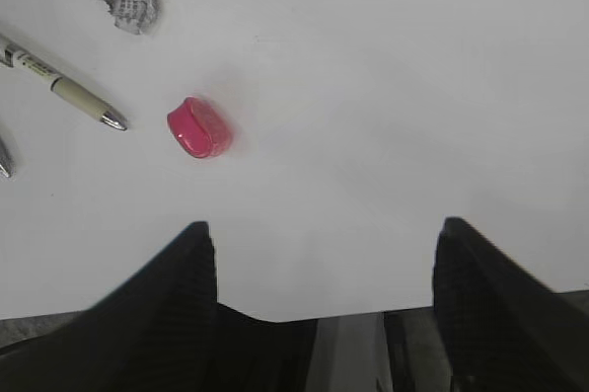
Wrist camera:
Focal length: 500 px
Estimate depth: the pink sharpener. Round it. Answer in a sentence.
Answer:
Judging by eye, the pink sharpener is 30 cm from the camera.
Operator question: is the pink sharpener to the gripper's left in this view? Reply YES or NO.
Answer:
YES
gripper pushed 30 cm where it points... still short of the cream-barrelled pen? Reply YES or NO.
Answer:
NO
